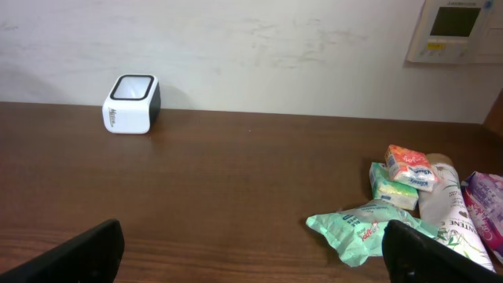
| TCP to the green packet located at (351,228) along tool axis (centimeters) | 13.3 |
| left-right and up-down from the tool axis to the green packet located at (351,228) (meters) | 0.107 right, 0.123 down |
